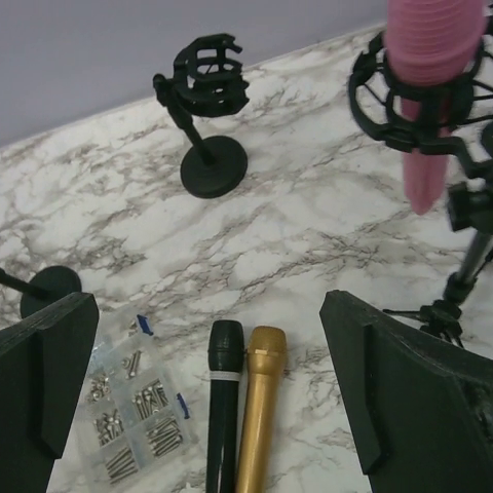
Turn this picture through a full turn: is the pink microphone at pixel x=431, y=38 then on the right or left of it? right
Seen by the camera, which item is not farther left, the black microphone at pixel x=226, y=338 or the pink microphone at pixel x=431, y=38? the pink microphone
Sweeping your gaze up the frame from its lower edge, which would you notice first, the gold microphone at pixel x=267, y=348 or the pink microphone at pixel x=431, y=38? the gold microphone
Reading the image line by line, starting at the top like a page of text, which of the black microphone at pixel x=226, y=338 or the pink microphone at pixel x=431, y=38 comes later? the black microphone
